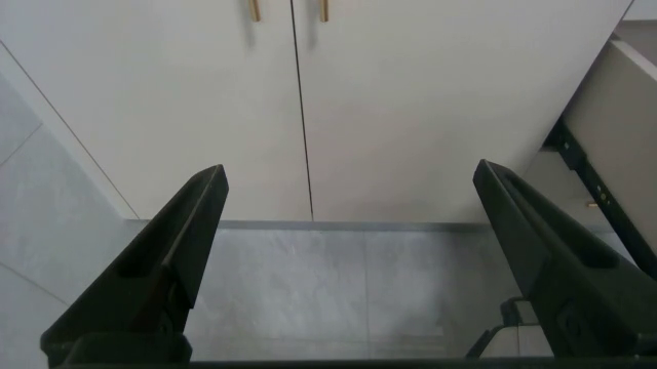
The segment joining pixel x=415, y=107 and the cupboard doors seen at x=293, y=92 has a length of eighteen centimetres.
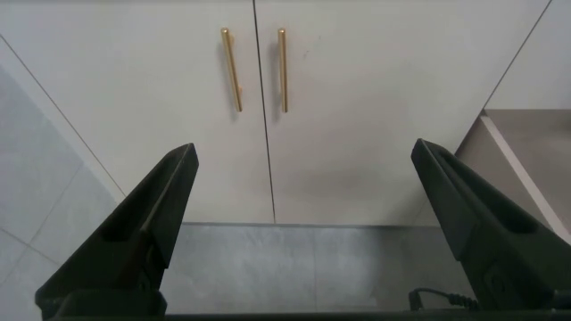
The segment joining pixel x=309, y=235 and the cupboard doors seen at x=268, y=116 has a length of fifty-one centimetres.
